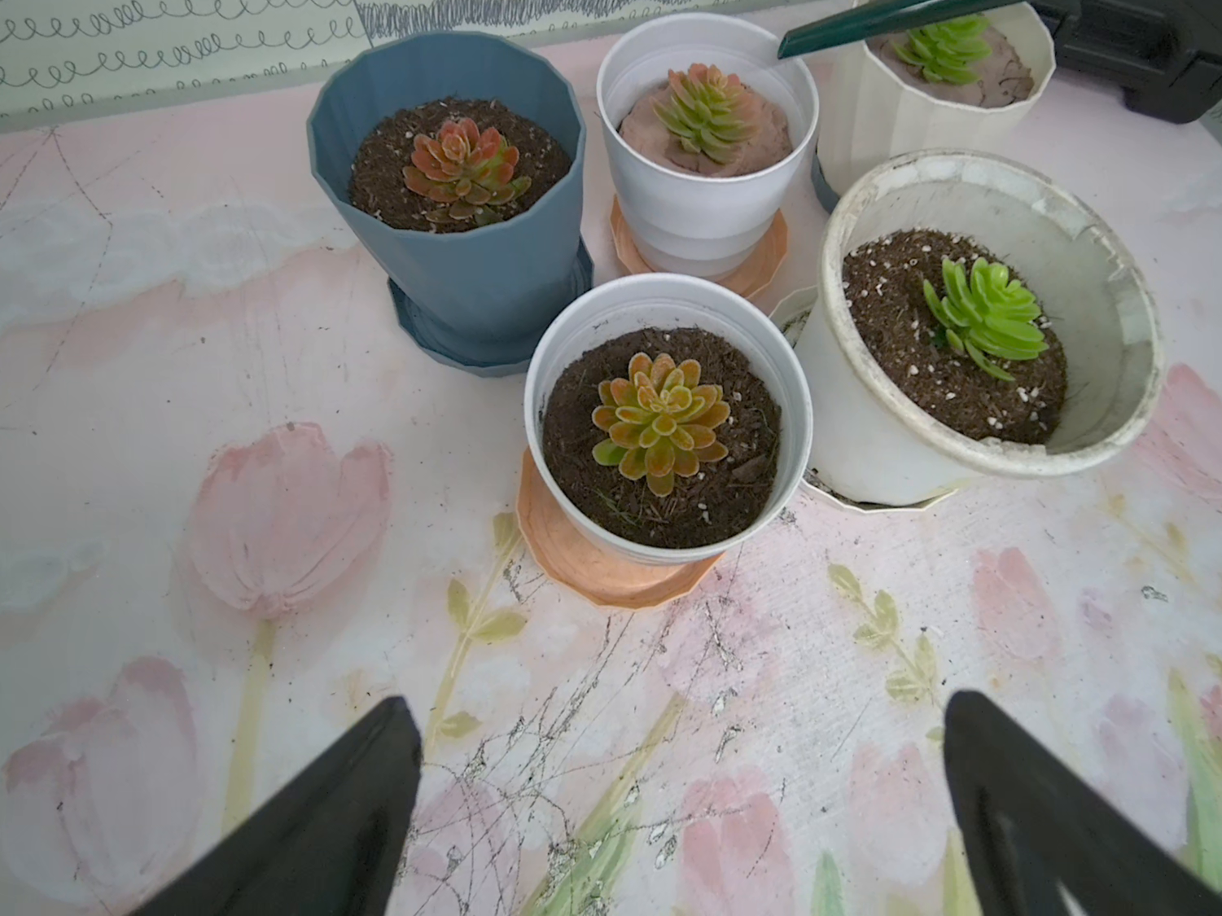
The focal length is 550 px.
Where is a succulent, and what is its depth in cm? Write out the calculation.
Position in the image: (662, 415)
Edges: (607, 465), (706, 384)
Size in pixels = √((706 - 607)² + (465 - 384)²) = 128 px
Physical size ≈ 5.8 cm
Depth = focal length × physical size / size in pixels = 550 × 5.8 / 128 = 24.9 cm
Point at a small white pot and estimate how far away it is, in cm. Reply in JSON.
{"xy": [635, 303], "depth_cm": 27.9}
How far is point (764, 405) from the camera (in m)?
0.28
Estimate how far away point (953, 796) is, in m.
0.10
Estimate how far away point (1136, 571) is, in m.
0.37
